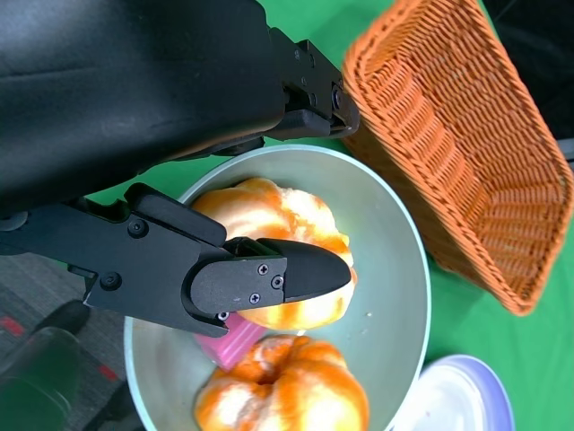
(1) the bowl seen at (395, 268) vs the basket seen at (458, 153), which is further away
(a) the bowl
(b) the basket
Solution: b
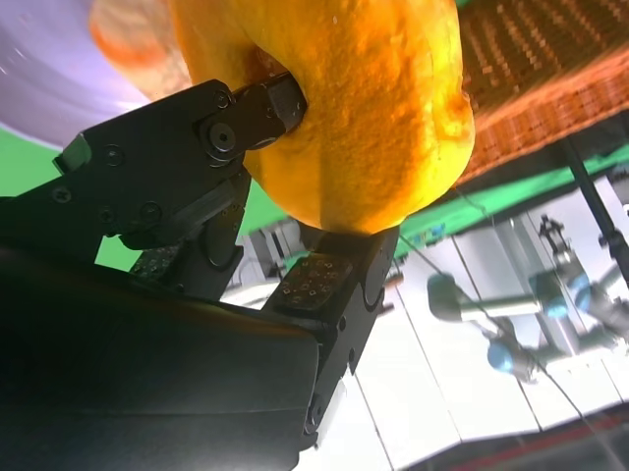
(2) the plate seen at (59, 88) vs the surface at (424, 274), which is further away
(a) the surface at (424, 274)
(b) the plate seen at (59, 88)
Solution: a
